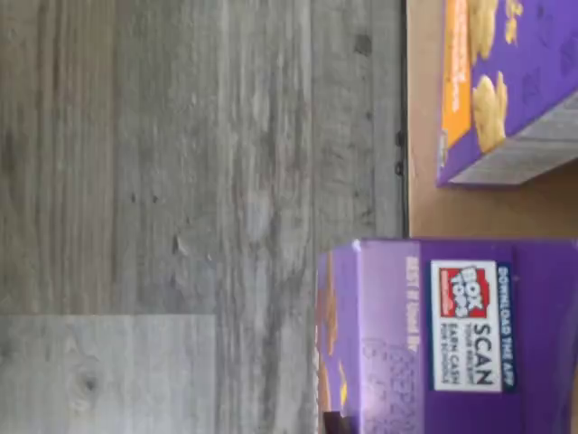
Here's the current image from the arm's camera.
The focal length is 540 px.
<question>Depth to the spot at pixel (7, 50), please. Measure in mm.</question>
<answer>Around 436 mm</answer>
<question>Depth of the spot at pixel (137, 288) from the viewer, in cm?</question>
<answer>Around 41.8 cm</answer>
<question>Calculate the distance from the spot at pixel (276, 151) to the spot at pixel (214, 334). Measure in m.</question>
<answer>Around 0.148 m</answer>
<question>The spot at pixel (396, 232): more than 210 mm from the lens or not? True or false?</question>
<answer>True</answer>
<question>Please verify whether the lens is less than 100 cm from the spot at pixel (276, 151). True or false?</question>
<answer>True</answer>
